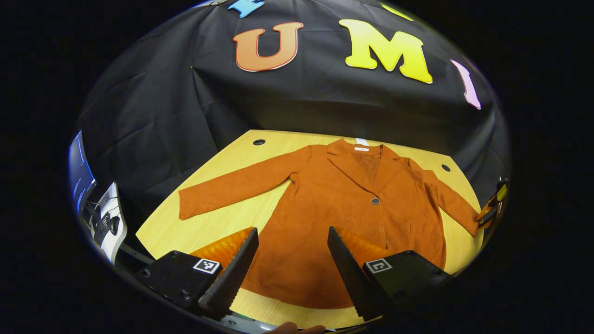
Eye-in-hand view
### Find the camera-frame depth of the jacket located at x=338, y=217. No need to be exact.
About 28 centimeters

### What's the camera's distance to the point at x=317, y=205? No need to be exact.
About 32 centimeters

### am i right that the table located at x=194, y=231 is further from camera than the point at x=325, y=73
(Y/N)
N

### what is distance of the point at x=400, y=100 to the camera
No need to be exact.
About 38 centimeters

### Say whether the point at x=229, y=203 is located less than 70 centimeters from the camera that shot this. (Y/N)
Y

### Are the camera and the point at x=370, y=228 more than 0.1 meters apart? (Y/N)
Y

